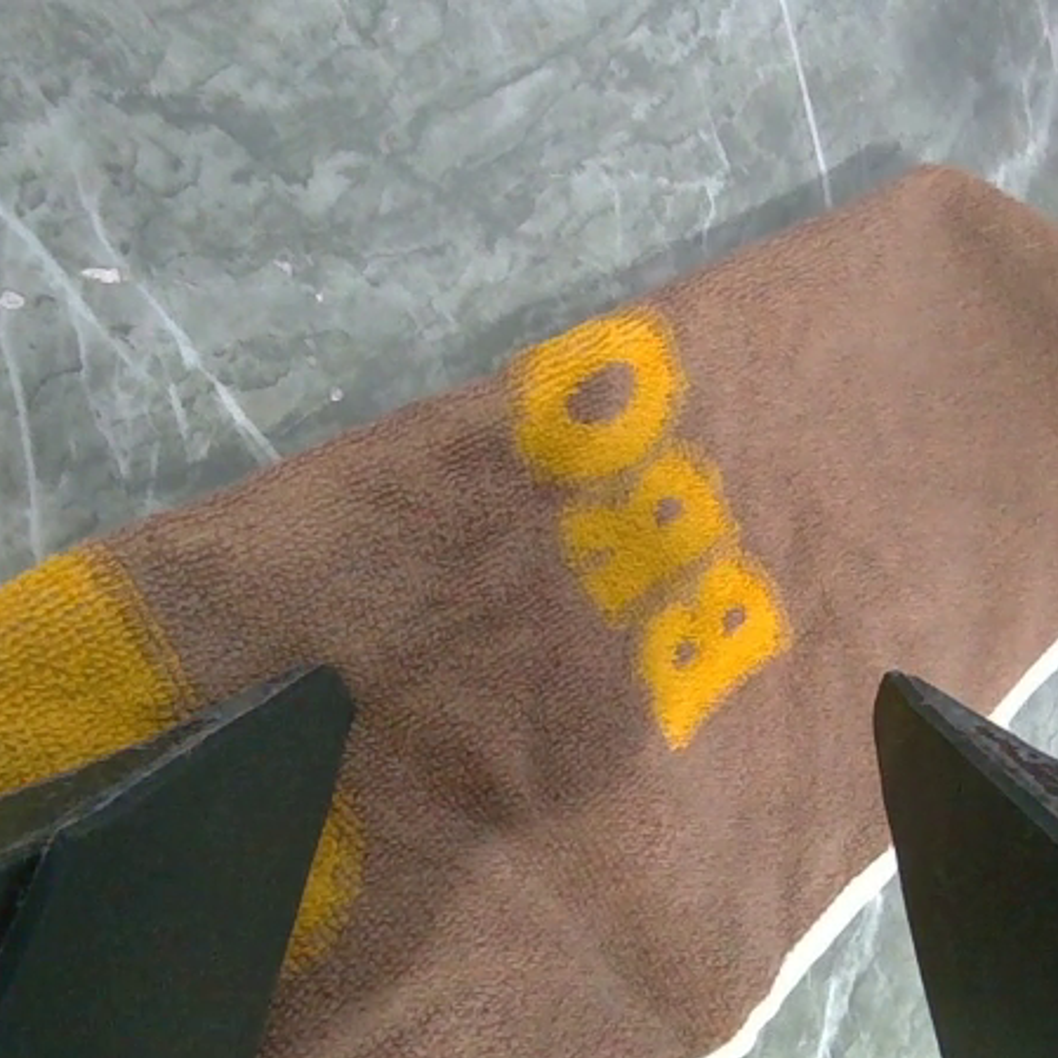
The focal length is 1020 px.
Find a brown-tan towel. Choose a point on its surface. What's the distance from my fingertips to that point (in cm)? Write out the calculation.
Where the fingertips would meet: at (598, 692), depth ~ 14.9 cm
Brown-tan towel: at (828, 470), depth ~ 21.2 cm
Forward = object depth - fingertip depth = 21.2 - 14.9 = 6.3 cm
Right of the fingertips ~ 4.5 cm
Down from the fingertips ~ -3.9 cm
Total distance = sqrt(forward**2 + right**2 + down**2) = sqrt(6.3**2 + 4.5**2 + (-3.9)**2) = 8.7 cm
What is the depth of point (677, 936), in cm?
17.8
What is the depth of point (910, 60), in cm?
25.7
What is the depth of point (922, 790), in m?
0.12
